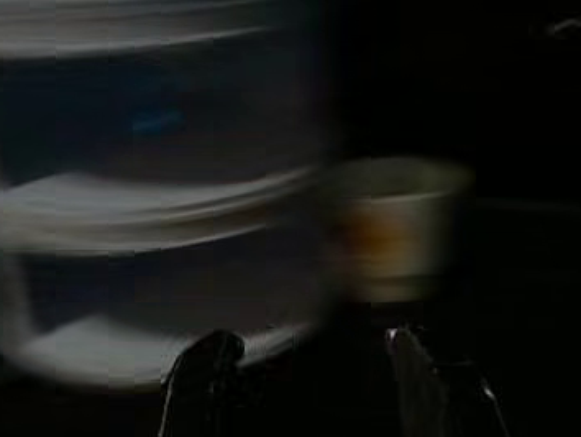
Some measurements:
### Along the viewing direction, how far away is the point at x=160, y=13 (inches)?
Its depth is about 12.3 inches.

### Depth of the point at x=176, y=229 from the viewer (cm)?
Its depth is about 35.8 centimetres.

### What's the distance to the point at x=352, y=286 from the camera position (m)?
Depth: 0.463 metres.

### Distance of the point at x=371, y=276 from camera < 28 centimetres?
no

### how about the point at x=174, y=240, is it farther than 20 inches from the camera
no

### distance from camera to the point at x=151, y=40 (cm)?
Depth: 31.8 centimetres.

